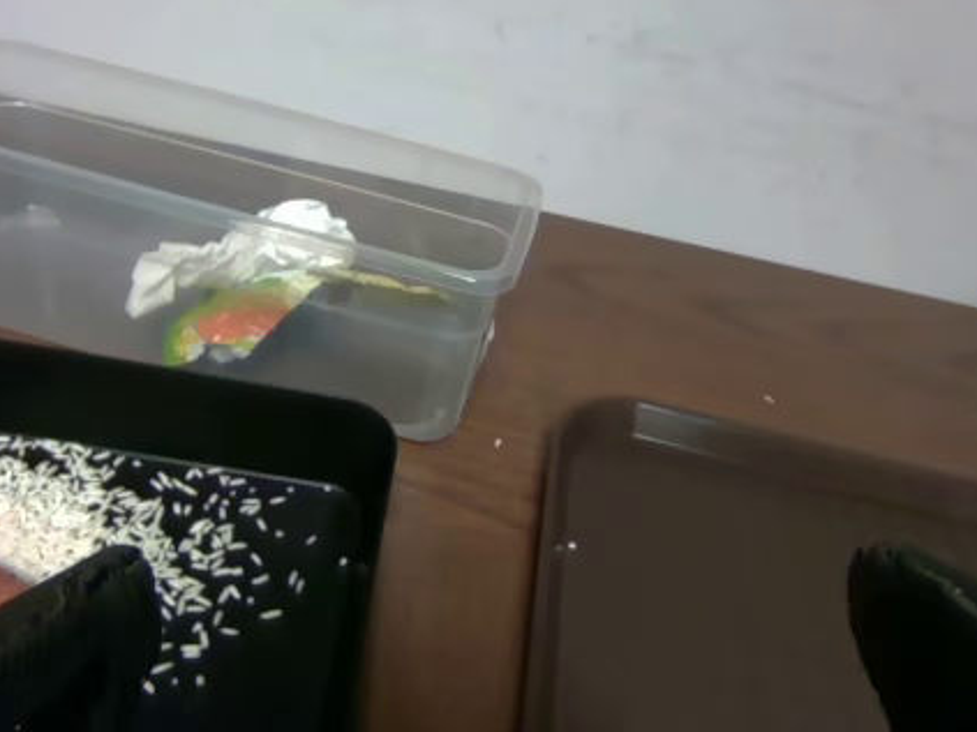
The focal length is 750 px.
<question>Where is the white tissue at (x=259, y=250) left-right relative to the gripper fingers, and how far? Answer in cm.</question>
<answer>To line the gripper up with the white tissue at (x=259, y=250), it needs to move 10.0 cm to the left.</answer>
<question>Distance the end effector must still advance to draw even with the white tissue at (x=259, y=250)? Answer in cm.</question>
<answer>The along-axis distance from the fingertips to the white tissue at (x=259, y=250) works out to 22.1 cm.</answer>
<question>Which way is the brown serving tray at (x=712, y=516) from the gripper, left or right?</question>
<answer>With respect to the fingers, the brown serving tray at (x=712, y=516) is located on the right.</answer>
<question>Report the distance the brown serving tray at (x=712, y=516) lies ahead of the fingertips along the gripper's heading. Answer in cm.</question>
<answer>To be level with the brown serving tray at (x=712, y=516), the gripper must still advance 20.5 cm.</answer>
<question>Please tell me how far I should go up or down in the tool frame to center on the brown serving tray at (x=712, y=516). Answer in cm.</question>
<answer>For the arm to point straight at the brown serving tray at (x=712, y=516), its up/down shift in the gripper frame is 16.7 cm down.</answer>
